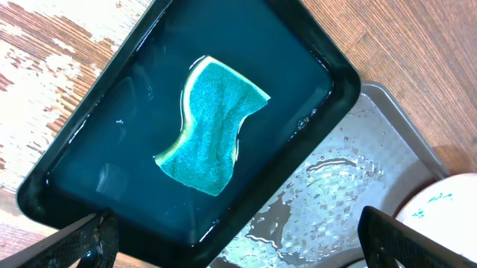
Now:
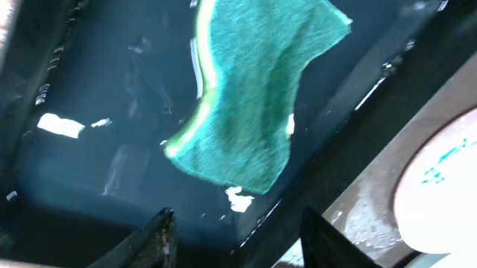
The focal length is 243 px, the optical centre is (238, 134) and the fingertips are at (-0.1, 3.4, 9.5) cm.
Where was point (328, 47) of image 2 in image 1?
[255, 110]
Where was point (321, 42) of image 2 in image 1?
[251, 107]
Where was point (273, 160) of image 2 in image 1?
[222, 174]
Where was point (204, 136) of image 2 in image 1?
[180, 154]
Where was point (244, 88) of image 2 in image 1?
[206, 128]
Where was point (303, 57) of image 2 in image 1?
[241, 114]
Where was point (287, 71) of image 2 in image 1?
[232, 120]
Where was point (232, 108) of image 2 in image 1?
[198, 138]
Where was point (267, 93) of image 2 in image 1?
[220, 132]
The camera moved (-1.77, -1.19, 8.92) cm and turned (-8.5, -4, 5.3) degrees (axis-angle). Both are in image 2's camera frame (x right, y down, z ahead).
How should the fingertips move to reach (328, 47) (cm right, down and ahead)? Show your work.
In image 1: (255, 110)
Lens distortion: small
Corrected for the turn = (255, 110) rotated by (8.5, 4, -5.3) degrees = (269, 70)
Disparity in x = 269 − 328 = -59 px
Pixels from centre = 269 − 238 = 31 px
Depth = (focal length × move right − pixels from centre × move ahead) / disparity = (243 × (-1.77) − 31 × 8.92) / (-59) = (-430.11 − 276.52) / (-59) = -706.63 / (-59) = 12.0 cm
Right of the camera = (x − centre x) × depth / focal length = (328 − 238) × 12.0 / 243 = 4.4 cm
Down from the camera = (y − centre y) × depth / focal length = (47 − 134) × 12.0 / 243 = -4.3 cm
Offset = (right, down, depth) − fingertips = (4.4, -4.3, 12.0) − (-0.1, 3.4, 9.5) = (4.5, -7.7, 2.5) cm
Between the fingers? no
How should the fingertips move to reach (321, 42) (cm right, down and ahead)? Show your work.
In image 1: (251, 107)
Lens distortion: small
Corrected for the turn = (251, 107) rotated by (8.5, 4, -5.3) degrees = (264, 67)
Disparity in x = 264 − 321 = -57 px
Pixels from centre = 264 − 238 = 26 px
Depth = (focal length × move right − pixels from centre × move ahead) / disparity = (243 × (-1.77) − 26 × 8.92) / (-57) = (-430.11 − 231.92) / (-57) = -662.03 / (-57) = 11.6 cm
Right of the camera = (x − centre x) × depth / focal length = (321 − 238) × 11.6 / 243 = 4.0 cm
Down from the camera = (y − centre y) × depth / focal length = (42 − 134) × 11.6 / 243 = -4.4 cm
Offset = (right, down, depth) − fingertips = (4.0, -4.4, 11.6) − (-0.1, 3.4, 9.5) = (4.1, -7.8, 2.1) cm
Between the fingers? no
